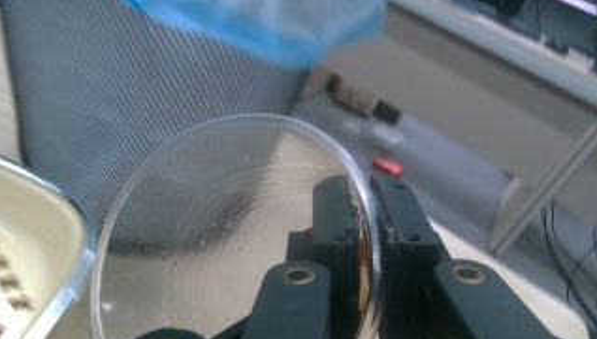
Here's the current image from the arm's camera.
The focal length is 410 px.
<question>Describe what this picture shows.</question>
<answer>A black gripper holds a clear round container, with a cream container with a shiny rim on the left, blue plastic above, and a grey mesh surface and a desk behind.</answer>
<question>Which is the closer of the two, the spot at pixel (x=138, y=136) or the spot at pixel (x=516, y=123)?</question>
<answer>the spot at pixel (x=138, y=136)</answer>
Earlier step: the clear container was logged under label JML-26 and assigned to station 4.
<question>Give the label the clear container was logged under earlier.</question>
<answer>The clear container was logged under label JML-26.</answer>
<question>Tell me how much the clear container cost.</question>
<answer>Can't tell from the photo</answer>
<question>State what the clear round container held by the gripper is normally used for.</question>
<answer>Holding food or small items</answer>
